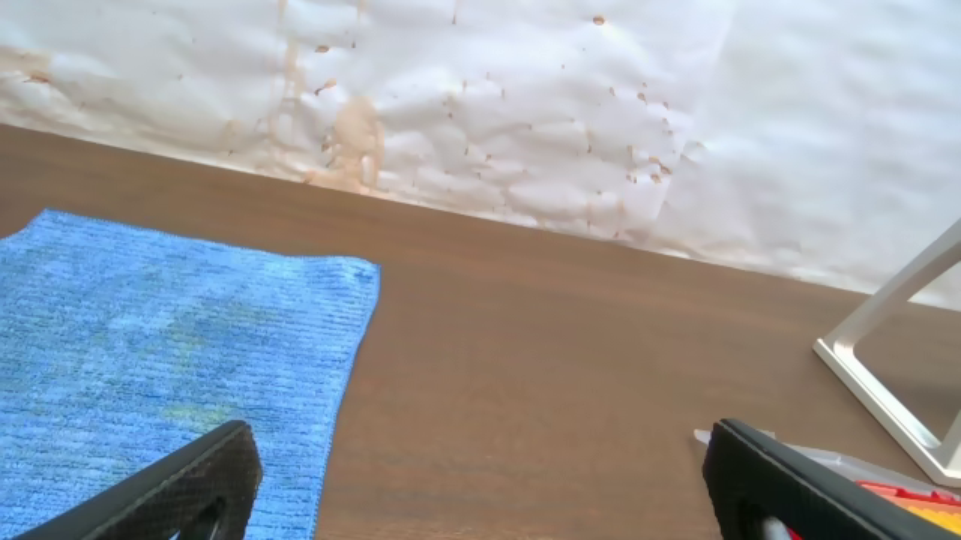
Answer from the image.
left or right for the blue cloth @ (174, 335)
left
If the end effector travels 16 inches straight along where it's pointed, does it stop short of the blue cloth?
no
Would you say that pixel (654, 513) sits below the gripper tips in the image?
yes
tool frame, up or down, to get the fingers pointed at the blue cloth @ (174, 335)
down
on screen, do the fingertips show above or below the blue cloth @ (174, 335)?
below
